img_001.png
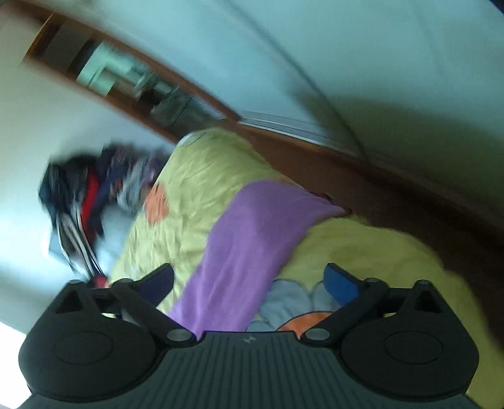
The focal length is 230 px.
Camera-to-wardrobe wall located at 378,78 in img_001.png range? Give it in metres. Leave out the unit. 0.273
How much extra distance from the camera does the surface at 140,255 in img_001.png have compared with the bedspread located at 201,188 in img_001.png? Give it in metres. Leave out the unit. 0.108
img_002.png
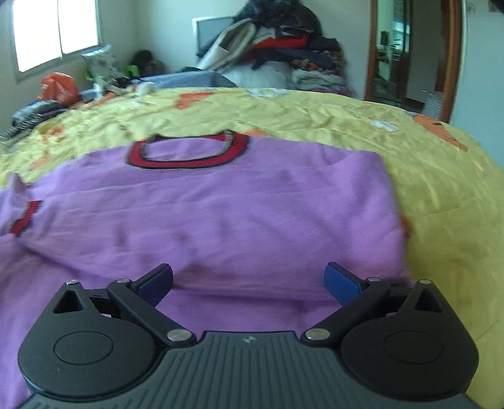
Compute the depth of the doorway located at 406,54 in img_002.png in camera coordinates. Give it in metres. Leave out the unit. 2.441
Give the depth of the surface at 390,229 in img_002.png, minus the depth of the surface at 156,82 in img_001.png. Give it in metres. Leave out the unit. -3.242
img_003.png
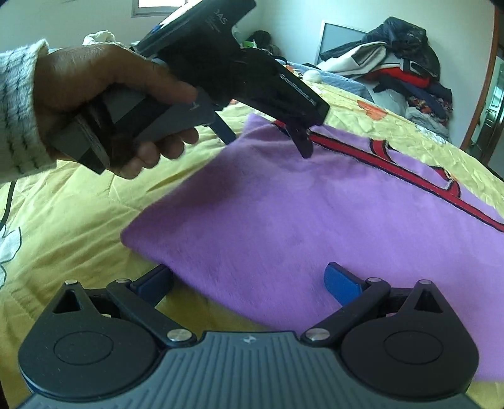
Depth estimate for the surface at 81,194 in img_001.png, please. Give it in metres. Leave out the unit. 1.520
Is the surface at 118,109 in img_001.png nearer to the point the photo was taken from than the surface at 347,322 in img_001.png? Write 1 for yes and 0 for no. 0
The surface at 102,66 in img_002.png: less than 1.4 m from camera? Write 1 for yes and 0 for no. 0
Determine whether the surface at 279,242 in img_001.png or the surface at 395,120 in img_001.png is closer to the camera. surface at 279,242 in img_001.png
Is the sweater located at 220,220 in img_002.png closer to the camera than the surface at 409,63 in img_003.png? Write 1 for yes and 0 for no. 1
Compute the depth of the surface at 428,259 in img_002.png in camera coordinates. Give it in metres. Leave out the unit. 0.149
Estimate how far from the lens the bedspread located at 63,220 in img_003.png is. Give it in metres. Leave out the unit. 0.167
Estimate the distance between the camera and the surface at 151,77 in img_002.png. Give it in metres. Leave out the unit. 0.939
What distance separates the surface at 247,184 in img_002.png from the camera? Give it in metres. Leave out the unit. 0.228
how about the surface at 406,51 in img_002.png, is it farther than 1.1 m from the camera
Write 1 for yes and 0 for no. 1
